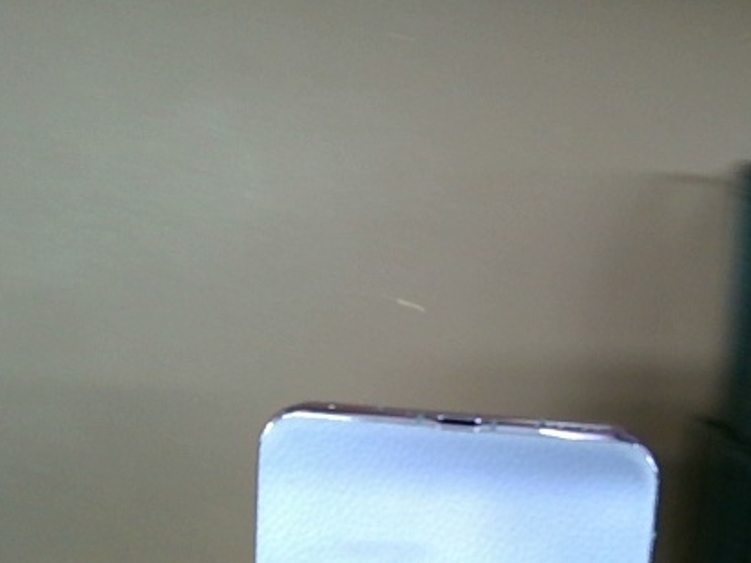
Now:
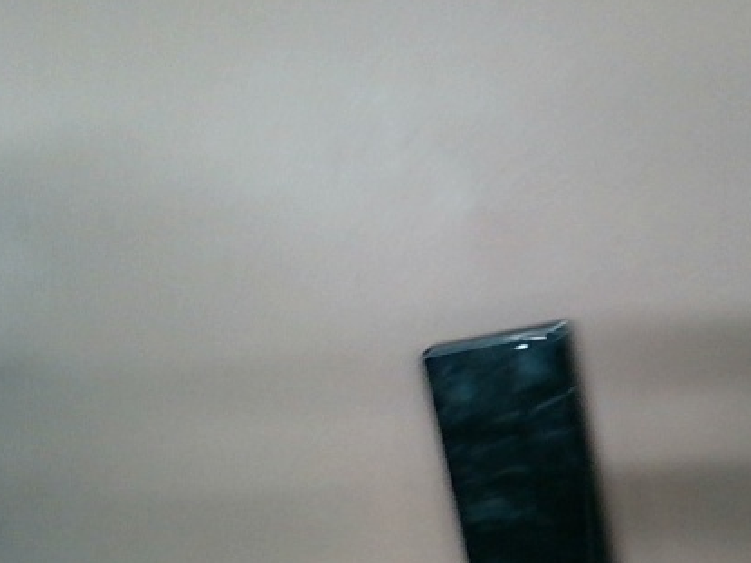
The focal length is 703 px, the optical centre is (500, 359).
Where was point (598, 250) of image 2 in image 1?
[146, 336]
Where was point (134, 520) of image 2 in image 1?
out of view
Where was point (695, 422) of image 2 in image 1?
[224, 495]
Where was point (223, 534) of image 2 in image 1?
out of view
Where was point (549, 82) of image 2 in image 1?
[111, 184]
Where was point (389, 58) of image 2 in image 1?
out of view
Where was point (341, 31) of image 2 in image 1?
out of view
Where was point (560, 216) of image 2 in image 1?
[113, 302]
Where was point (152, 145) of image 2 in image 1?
out of view
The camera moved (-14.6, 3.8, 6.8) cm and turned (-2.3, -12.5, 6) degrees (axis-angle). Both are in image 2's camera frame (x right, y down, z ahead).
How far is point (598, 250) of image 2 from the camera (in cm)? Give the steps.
Match in image 1: (146, 336)
Lens distortion: small
With the camera's turn undone = (146, 336) rotated by (2.3, 12.5, -6) degrees = (319, 337)
Disparity in x = 319 - 598 = -279 px
Pixels from centre = 319 - 500 = -181 px
Depth = (focal length × move right - pixels from centre × move ahead) / disparity = (703 × (-14.6) - (-181) × 6.8) / (-279) = (-10263.8 - (-1230.8)) / (-279) = -9033 / (-279) = 32.4 cm
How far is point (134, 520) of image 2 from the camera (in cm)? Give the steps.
Match in image 1: out of view, so can't triangulate
Estimated depth ≈ 38.4 cm
